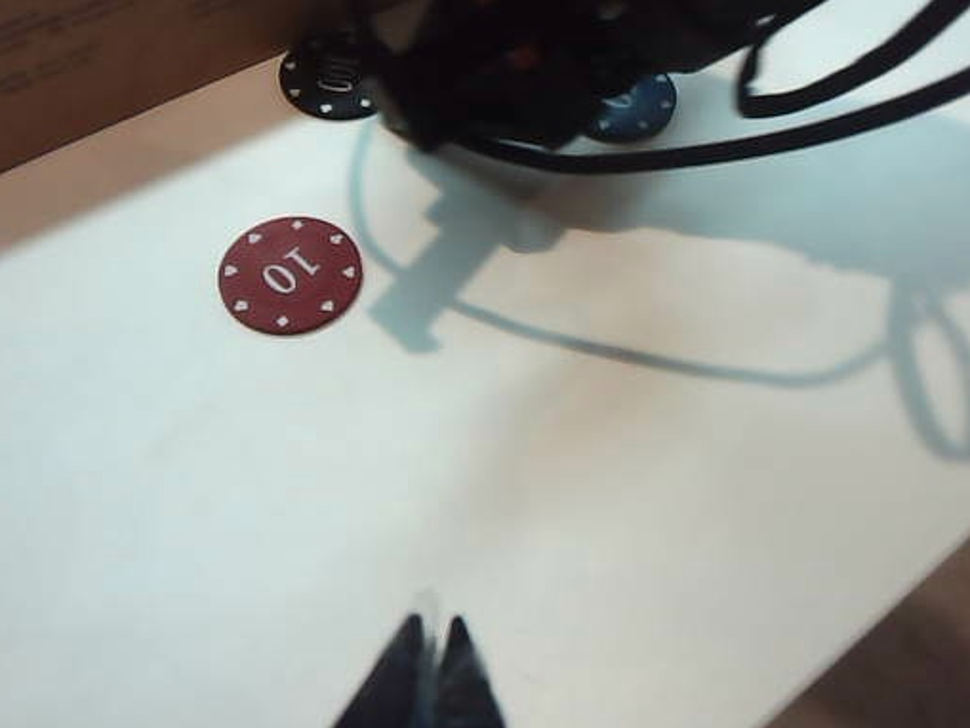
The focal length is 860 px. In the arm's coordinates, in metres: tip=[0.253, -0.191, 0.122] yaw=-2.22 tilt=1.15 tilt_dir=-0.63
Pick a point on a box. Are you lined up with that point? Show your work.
Box: pixel (101, 18)
Where the gripper would land, going straight down: below the image
Offset right in the image ≈ -0.110 m
Offset up in the image ≈ 0.180 m
Image right, in the arm's axes = (cos(yaw), sin(yaw)) = (cos(-2.22), sin(-2.22)) = (-0.605, -0.797)
Image up, in the arm's axes = (-sin(yaw), cos(yaw)) = (0.797, -0.605)
Move = offset right · image right + offset up · image up = -0.110 · (-0.605, -0.797) + 0.180 · (0.797, -0.605) = (0.210, -0.021) m
New position = tip + move = (0.253, -0.191) + (0.210, -0.021) = (0.463, -0.212) m
Distance to move = √(0.210² + (-0.021)²) = 0.211 m
Lined up (within 0.02 m)? 0.211 ≥ 0.02, so no
